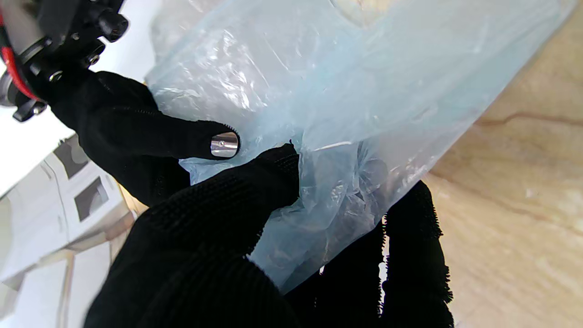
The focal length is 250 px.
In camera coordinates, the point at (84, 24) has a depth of 14.3 cm.
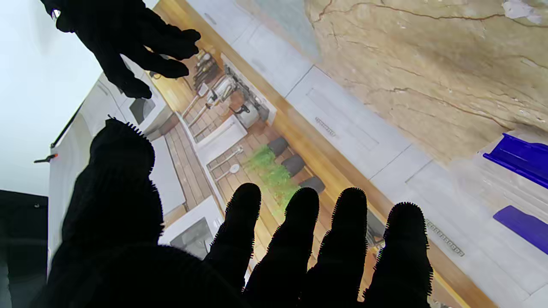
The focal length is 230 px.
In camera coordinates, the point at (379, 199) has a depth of 50.4 cm.
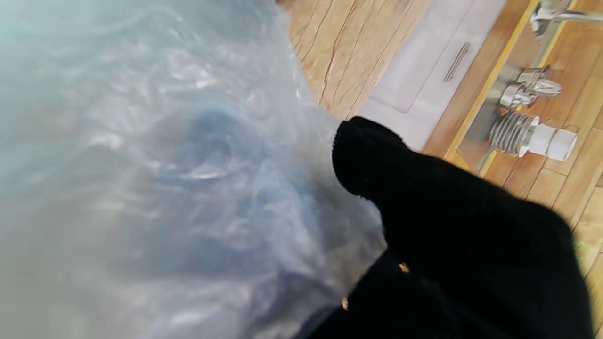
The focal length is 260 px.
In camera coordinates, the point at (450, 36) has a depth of 45.3 cm.
